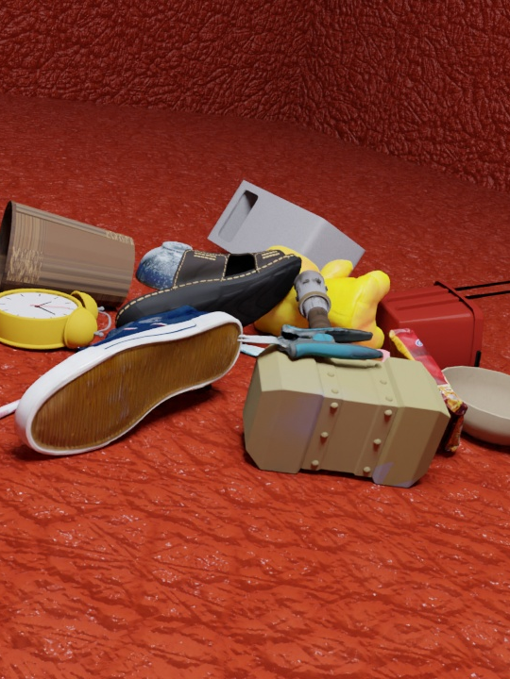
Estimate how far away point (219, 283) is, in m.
1.03
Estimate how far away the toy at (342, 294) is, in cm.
116.6
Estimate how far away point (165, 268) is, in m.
1.33
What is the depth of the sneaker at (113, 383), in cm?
89.6
